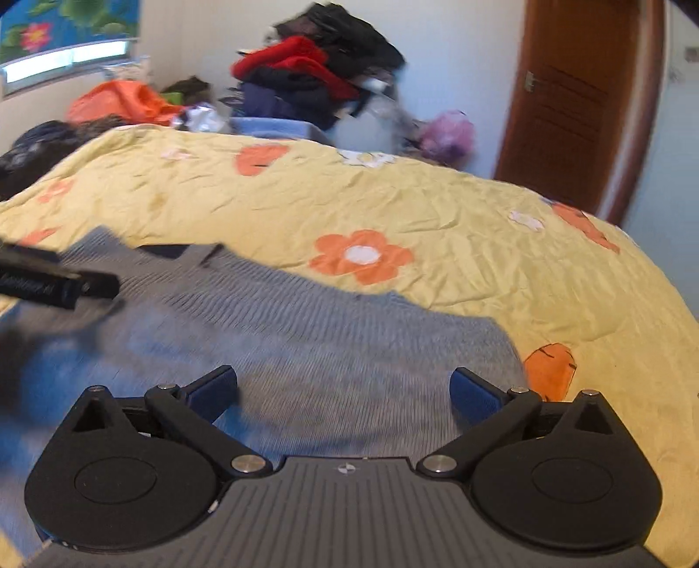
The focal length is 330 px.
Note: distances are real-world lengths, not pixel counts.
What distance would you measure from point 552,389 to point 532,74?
2318 mm

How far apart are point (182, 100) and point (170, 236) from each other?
7.905 feet

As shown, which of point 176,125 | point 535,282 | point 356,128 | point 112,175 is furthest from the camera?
point 356,128

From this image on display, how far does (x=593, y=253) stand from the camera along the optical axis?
0.383 m

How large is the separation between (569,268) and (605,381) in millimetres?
185

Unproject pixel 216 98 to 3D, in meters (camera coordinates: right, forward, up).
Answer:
(-1.106, 2.251, 1.641)

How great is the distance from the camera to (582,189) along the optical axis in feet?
6.160

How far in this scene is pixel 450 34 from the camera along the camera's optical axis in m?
1.588

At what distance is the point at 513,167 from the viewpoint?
1968 millimetres

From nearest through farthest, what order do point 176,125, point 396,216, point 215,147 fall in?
point 396,216 → point 215,147 → point 176,125

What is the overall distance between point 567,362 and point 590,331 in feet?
0.236

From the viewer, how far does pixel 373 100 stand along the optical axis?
164.2cm

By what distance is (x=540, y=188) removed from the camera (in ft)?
6.523

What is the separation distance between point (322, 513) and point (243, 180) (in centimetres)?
47.4

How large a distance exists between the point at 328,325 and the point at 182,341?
0.313 feet

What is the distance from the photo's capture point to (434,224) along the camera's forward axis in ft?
1.259

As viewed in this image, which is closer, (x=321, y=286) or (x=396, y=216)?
(x=321, y=286)

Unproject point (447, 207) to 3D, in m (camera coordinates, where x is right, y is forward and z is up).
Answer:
(0.141, 0.428, 0.118)

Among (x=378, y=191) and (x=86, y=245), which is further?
(x=378, y=191)

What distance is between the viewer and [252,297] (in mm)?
234

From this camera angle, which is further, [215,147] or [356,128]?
[356,128]

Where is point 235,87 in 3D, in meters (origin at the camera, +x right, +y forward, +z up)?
(-0.641, 1.529, 1.180)

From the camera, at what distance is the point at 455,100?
186.4 cm
